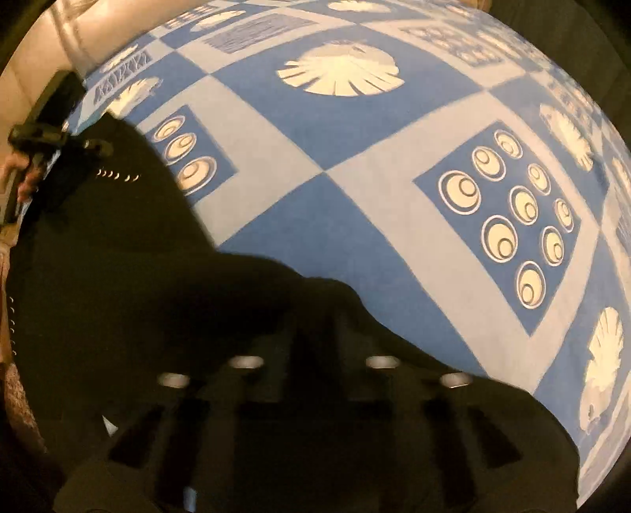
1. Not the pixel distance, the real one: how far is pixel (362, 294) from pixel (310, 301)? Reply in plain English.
Taking depth into account, pixel (362, 294) and pixel (310, 301) are 39 millimetres apart.
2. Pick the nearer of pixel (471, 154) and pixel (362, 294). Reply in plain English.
When pixel (471, 154) and pixel (362, 294) are compared by distance to the camera, the closer is pixel (362, 294).
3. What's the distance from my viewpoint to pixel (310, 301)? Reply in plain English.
From where the picture was taken, pixel (310, 301) is about 117 millimetres away.
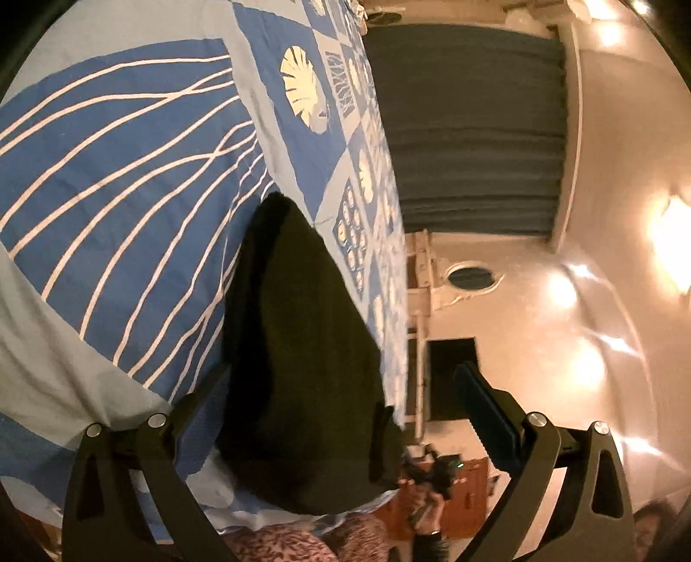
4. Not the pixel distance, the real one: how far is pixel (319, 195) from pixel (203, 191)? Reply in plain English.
Taking depth into account, pixel (319, 195) and pixel (203, 191) are 184 millimetres apart.
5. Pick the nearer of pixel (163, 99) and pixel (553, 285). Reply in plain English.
When pixel (163, 99) and pixel (553, 285) are compared by distance to the camera, the closer is pixel (163, 99).
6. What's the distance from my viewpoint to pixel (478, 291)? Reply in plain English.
From where the picture was taken, pixel (478, 291) is about 3018 millimetres away.
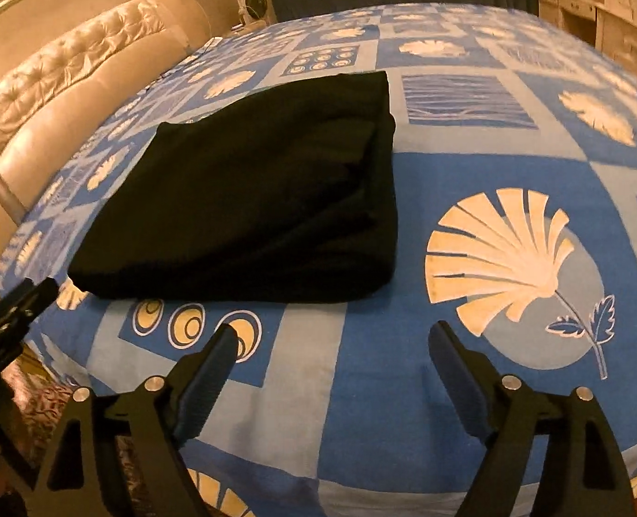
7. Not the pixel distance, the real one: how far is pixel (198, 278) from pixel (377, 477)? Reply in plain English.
Taking depth into account, pixel (198, 278) and pixel (377, 477) are 158 millimetres apart.
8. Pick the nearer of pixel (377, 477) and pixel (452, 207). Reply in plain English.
When pixel (377, 477) and pixel (452, 207) are compared by distance to the camera, the closer is pixel (377, 477).
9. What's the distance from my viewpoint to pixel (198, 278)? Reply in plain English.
From where the picture was taken, pixel (198, 278) is about 176 millimetres away.
